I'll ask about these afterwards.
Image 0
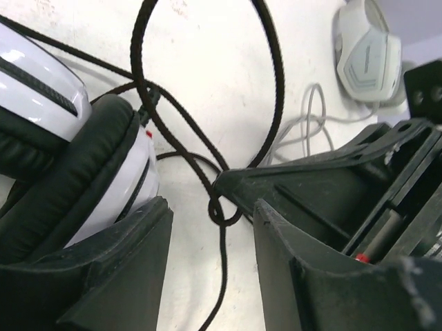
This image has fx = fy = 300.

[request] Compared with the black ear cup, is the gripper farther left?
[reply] no
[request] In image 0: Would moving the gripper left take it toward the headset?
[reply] yes
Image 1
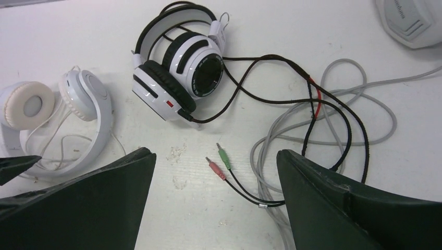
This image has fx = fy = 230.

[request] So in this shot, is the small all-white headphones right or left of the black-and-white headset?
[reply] left
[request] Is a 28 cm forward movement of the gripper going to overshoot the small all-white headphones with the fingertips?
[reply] yes
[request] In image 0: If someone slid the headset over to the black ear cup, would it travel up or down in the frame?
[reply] down
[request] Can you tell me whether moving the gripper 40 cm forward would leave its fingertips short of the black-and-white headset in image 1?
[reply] no
